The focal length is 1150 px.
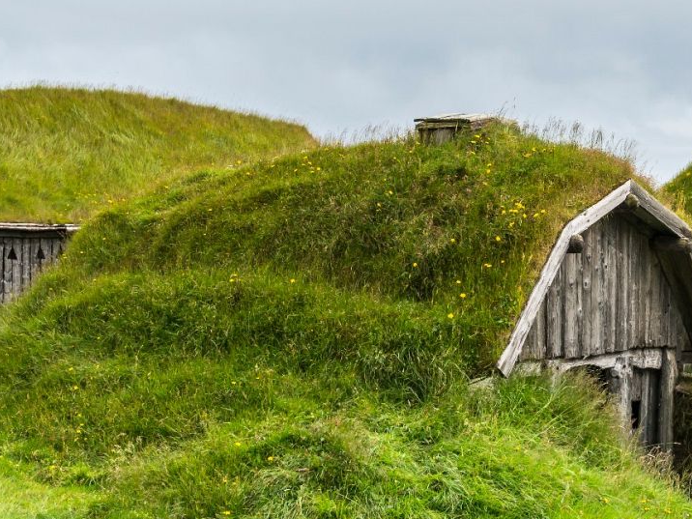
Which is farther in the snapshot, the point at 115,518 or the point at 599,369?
the point at 599,369

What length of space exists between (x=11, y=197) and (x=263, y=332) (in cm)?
1988

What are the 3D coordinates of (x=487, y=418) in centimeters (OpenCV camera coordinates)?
(152, 171, 1234)

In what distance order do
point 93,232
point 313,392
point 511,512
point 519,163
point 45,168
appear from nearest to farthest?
1. point 511,512
2. point 313,392
3. point 519,163
4. point 93,232
5. point 45,168

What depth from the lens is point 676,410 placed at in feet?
51.1

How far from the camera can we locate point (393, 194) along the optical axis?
15868 millimetres

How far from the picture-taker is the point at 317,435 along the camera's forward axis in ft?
38.0

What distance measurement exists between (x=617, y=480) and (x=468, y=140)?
6.45 metres

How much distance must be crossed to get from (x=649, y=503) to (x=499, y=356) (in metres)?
2.54

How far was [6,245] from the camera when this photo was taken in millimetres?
32374

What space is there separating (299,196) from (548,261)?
191 inches

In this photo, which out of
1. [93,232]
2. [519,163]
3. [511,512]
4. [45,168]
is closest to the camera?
[511,512]

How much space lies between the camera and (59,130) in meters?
36.9

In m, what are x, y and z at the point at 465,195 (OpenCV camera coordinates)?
(1.58, -0.84, 15.20)

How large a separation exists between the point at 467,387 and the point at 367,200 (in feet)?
13.3

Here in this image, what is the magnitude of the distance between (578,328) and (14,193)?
72.4ft

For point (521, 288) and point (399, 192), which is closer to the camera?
point (521, 288)

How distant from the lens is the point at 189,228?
58.2 feet

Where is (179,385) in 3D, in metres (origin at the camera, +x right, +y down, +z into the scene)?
(-1.92, 1.47, 13.84)

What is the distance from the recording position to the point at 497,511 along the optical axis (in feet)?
34.5

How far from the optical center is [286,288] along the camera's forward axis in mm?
14936

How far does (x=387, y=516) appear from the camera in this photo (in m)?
10.4

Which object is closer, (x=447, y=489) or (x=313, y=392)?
(x=447, y=489)
